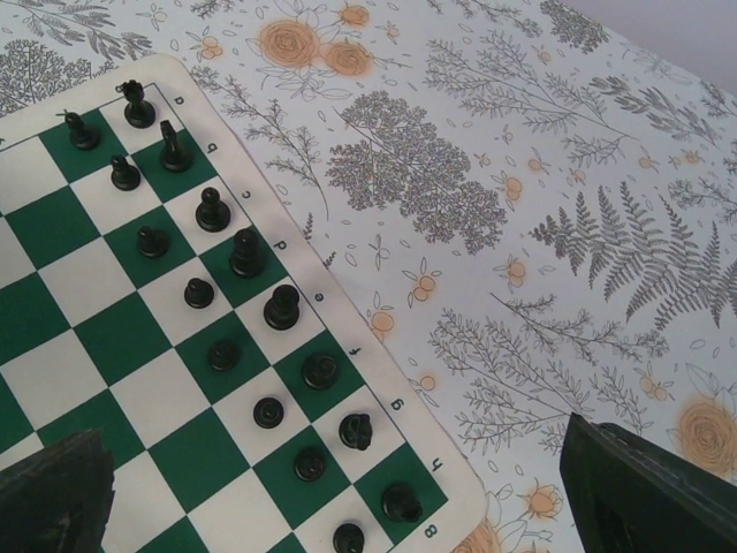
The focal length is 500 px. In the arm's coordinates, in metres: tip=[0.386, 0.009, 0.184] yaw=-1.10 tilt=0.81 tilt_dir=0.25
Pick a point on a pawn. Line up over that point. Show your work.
Pawn: at (85, 135)
Where the gripper would land: (281, 456)
Error right in the picture ≈ -0.118 m
Error up in the picture ≈ 0.171 m
Picture right, in the arm's axes = (cos(yaw), sin(yaw)) = (cos(-1.10), sin(-1.10)) = (0.454, -0.891)
Picture up, in the arm's axes = (-sin(yaw), cos(yaw)) = (0.891, 0.454)
Move = error right × picture right + error up × picture up = -0.118 × (0.454, -0.891) + 0.171 × (0.891, 0.454) = (0.099, 0.183) m
Goal = tip + move = (0.386, 0.009) + (0.099, 0.183) = (0.485, 0.192) m
Length of the move = √(0.099² + 0.183²) = 0.208 m
Lined up before moving (within 0.02 m)? 0.208 ≥ 0.02, so no
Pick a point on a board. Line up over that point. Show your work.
Board: at (28, 336)
Where the gripper would land: (281, 456)
Error right in the picture ≈ -0.131 m
Error up in the picture ≈ 0.056 m
Picture right, in the arm's axes = (cos(yaw), sin(yaw)) = (cos(-1.10), sin(-1.10)) = (0.454, -0.891)
Picture up, in the arm's axes = (-sin(yaw), cos(yaw)) = (0.891, 0.454)
Move = error right × picture right + error up × picture up = -0.131 × (0.454, -0.891) + 0.056 × (0.891, 0.454) = (-0.010, 0.142) m
Goal = tip + move = (0.386, 0.009) + (-0.010, 0.142) = (0.376, 0.151) m
Length of the move = √((-0.010)² + 0.142²) = 0.142 m
Lined up before moving (within 0.02 m)? 0.142 ≥ 0.02, so no
